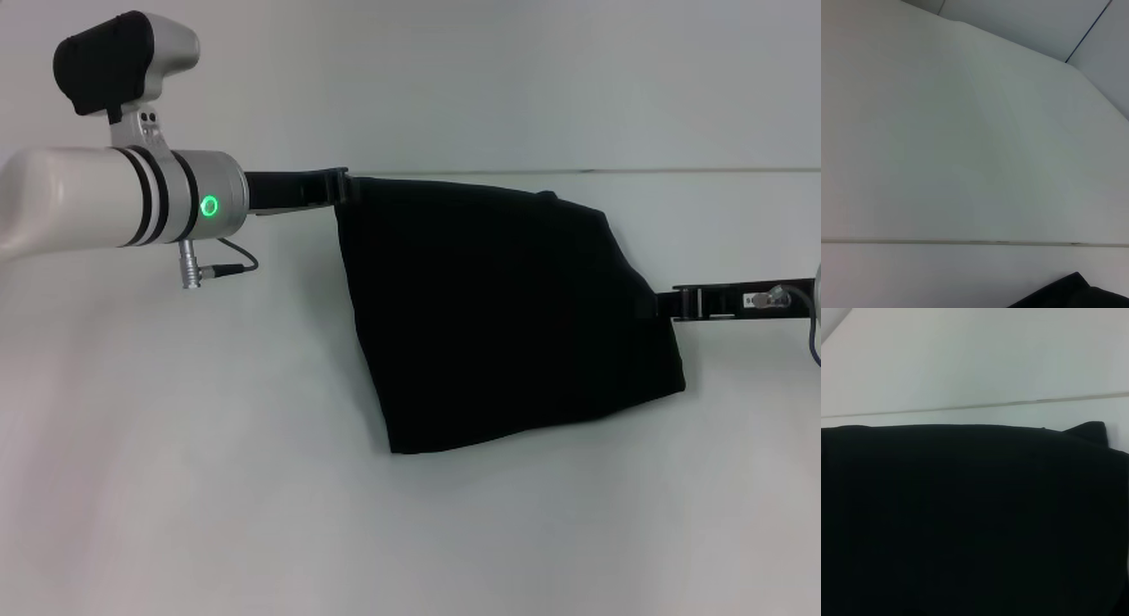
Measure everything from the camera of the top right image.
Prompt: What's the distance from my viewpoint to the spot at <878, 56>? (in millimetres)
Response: 532 mm

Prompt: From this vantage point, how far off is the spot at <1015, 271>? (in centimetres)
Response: 36.3 cm

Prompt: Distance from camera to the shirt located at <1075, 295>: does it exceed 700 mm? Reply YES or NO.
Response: NO

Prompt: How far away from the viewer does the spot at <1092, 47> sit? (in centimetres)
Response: 105.0 cm

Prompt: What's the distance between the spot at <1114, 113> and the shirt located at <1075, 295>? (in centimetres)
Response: 64.8 cm

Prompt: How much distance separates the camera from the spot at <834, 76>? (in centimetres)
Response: 44.1 cm

